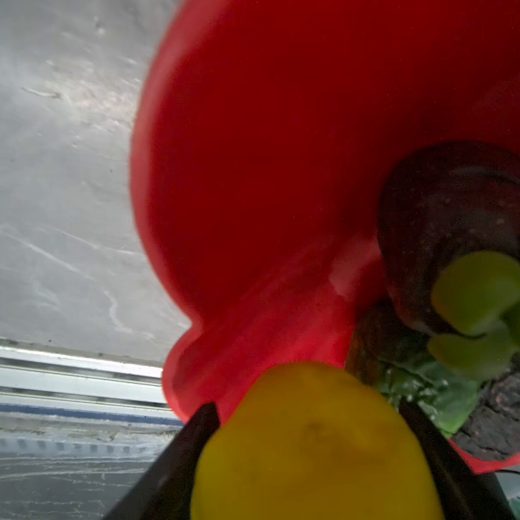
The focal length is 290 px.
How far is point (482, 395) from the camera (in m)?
0.121
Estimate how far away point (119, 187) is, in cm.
10.0
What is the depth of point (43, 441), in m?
0.203
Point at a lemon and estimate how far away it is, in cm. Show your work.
Pixel: (315, 452)
Edges: (209, 441), (417, 441)
Apparent size = 417 − 209 = 208 px
Physical size ≈ 5.1 cm
Depth = focal length × physical size ÷ apparent size = 290 × 5.1 ÷ 208 = 7.1 cm
